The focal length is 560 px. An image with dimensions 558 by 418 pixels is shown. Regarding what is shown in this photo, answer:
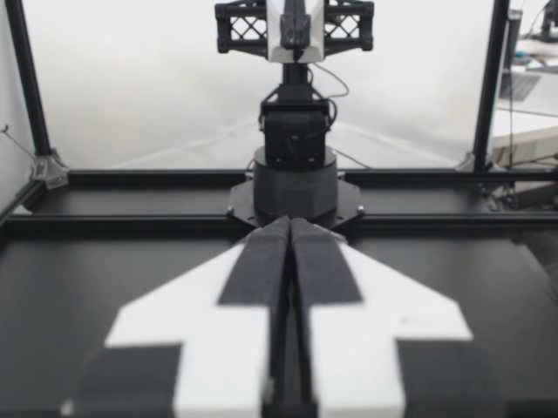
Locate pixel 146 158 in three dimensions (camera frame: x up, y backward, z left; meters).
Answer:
(0.086, -1.005, 0.271)

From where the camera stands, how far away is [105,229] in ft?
2.60

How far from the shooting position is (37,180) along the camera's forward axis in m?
0.91

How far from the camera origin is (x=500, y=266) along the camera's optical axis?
700 mm

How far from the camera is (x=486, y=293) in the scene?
0.65 meters

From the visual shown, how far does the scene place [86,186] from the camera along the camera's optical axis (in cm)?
92.4

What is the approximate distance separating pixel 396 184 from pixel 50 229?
0.54 m

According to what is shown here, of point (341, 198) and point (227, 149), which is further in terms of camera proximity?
point (227, 149)

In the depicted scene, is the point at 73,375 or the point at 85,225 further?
the point at 85,225

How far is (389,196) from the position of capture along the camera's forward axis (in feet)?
2.90

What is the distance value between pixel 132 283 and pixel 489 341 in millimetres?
414

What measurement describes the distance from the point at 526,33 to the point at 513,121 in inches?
34.56

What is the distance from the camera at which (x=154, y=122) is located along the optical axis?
0.98 m

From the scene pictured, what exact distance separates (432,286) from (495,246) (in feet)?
0.45

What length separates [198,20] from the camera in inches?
35.56

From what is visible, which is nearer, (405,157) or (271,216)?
(271,216)

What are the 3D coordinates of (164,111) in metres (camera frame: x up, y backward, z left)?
(0.166, -0.973, 0.230)

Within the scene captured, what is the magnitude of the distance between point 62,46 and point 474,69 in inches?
26.11

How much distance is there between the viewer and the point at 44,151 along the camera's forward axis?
923mm

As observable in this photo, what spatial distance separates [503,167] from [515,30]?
1.852 ft

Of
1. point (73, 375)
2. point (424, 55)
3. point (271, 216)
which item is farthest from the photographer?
point (424, 55)

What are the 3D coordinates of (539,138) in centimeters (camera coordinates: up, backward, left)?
(13.4, -108.9, -47.6)

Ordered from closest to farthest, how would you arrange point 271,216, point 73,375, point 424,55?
point 73,375, point 271,216, point 424,55
